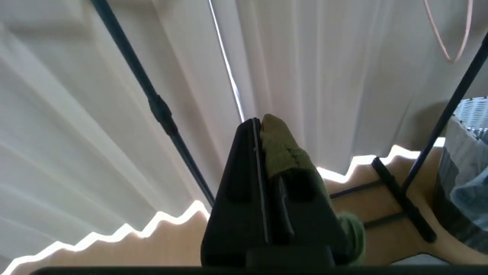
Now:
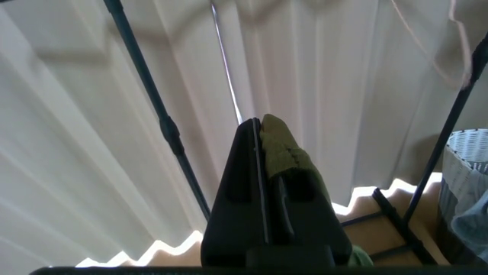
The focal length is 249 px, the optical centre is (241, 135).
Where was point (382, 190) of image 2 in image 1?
[381, 158]
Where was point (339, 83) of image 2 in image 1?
[342, 51]
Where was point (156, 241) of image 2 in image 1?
[158, 212]
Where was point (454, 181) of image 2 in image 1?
[457, 151]
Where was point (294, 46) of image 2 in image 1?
[294, 12]
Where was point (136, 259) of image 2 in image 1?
[141, 230]
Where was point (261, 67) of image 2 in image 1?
[257, 35]
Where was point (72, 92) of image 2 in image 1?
[54, 69]
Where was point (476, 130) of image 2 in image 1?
[484, 98]
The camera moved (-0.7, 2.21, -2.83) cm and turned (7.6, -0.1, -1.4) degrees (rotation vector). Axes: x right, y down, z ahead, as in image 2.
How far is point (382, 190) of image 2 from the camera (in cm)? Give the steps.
Same point in image 1: (381, 158)
Lens distortion: small
With the camera's turn undone = (381, 158) rotated by (-7.6, 0.1, 1.4) degrees = (384, 196)
Disparity in y = 196 - 190 = 6 px, too small to triangulate
Depth ~ 118.2 cm
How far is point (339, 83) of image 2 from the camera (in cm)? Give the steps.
Same point in image 1: (342, 51)
Lens distortion: small
With the camera's turn undone = (342, 51) rotated by (-7.6, 0.1, 1.4) degrees = (341, 89)
Disparity in y = 89 - 83 = 6 px, too small to triangulate
Depth ~ 74.1 cm
